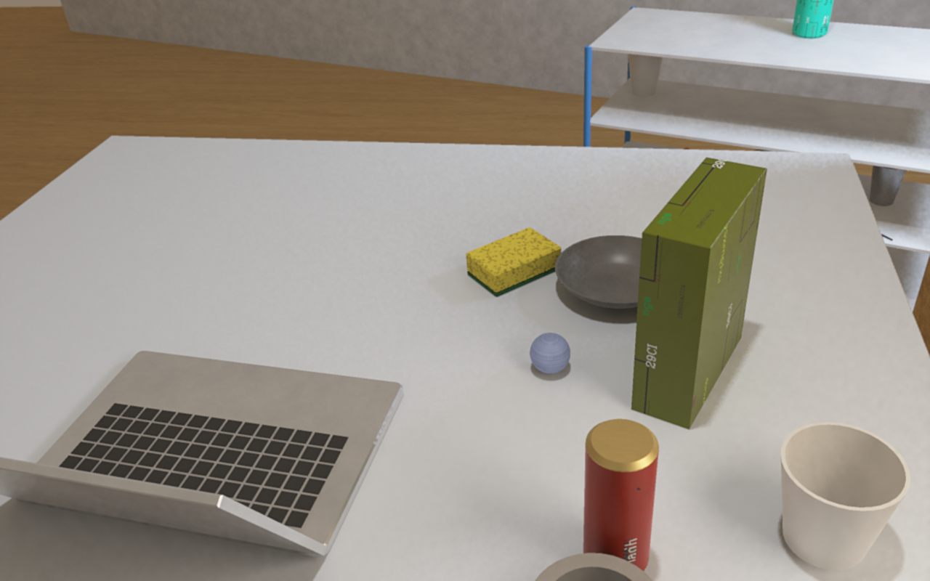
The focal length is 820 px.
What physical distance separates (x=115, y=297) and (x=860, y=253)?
93.9cm

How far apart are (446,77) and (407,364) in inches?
131.01

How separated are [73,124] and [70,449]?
11.503 feet

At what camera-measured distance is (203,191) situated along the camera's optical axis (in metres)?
1.286

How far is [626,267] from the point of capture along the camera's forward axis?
1019 mm

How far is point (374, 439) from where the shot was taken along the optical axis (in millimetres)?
792

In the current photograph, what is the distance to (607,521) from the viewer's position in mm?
616

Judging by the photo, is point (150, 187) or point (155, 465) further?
point (150, 187)

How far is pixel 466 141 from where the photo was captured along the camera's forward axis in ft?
11.154

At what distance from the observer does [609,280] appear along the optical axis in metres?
1.000

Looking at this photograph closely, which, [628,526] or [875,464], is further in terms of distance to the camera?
[875,464]

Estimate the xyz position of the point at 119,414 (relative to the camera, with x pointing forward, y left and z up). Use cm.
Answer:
(84.6, 35.5, -12.7)

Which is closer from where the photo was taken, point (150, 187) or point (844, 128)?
point (150, 187)

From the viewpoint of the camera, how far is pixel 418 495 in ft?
2.446

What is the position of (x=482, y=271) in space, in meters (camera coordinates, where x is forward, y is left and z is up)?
(0.998, -0.022, 0.023)

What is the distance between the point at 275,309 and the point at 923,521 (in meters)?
0.713

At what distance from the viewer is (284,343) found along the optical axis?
94.7 centimetres
